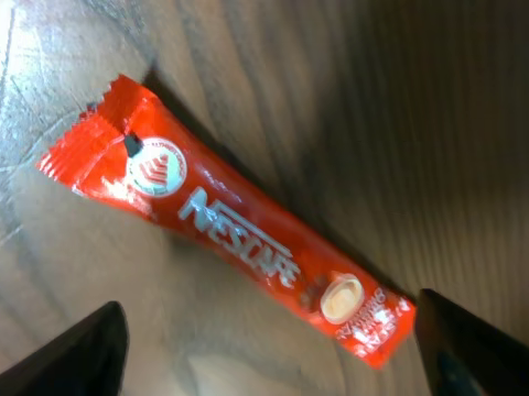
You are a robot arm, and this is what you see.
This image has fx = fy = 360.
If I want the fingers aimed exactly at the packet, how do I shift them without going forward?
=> The move is 3.4 centimeters to the left and 4.1 centimeters up.
